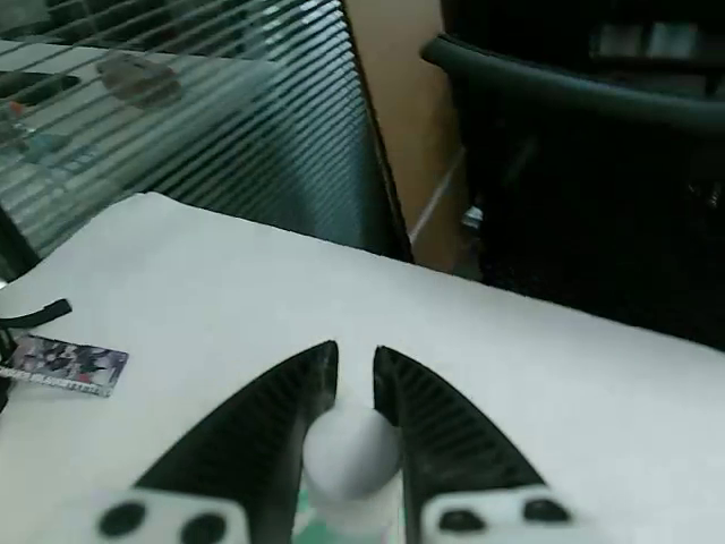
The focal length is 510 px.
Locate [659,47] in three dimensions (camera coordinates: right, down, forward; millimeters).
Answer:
(596, -469, 1066)

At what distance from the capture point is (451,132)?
1.370 metres

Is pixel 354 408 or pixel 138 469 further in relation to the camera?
pixel 138 469

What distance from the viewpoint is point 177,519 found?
0.228 ft

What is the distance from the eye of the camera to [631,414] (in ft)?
1.324

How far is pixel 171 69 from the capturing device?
75.0cm

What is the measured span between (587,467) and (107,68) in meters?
0.712

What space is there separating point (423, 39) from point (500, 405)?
0.983 meters

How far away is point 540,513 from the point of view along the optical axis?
74 mm

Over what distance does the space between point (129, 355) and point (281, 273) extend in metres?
0.169

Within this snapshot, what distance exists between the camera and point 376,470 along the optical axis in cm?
11.5

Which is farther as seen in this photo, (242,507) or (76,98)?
(76,98)

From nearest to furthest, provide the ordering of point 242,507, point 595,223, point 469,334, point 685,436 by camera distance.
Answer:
point 242,507 < point 685,436 < point 469,334 < point 595,223

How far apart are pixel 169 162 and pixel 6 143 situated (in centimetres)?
22.7

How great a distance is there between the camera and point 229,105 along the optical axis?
857mm

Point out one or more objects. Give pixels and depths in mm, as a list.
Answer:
- white-ended teal stick [351, 448]: 118 mm

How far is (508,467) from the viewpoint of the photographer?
87 mm

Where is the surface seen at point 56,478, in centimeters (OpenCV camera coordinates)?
(-25.4, 16.5, 40.8)
